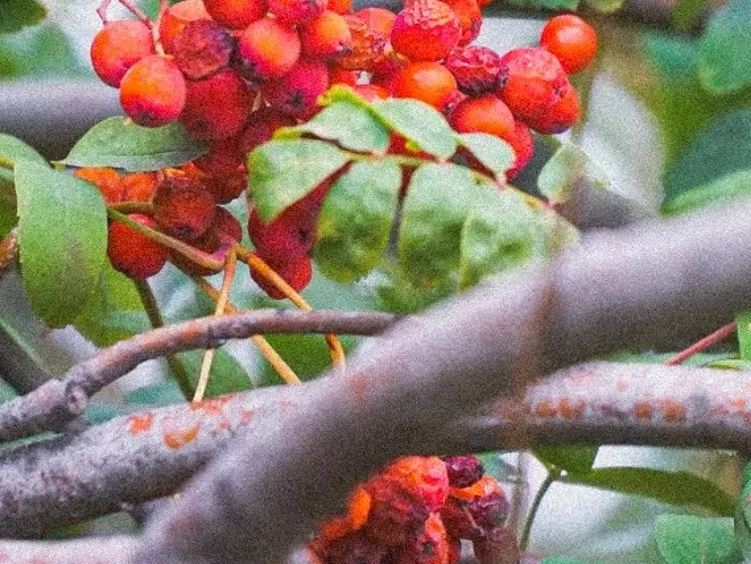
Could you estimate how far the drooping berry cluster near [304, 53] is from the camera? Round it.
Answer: about 35 cm
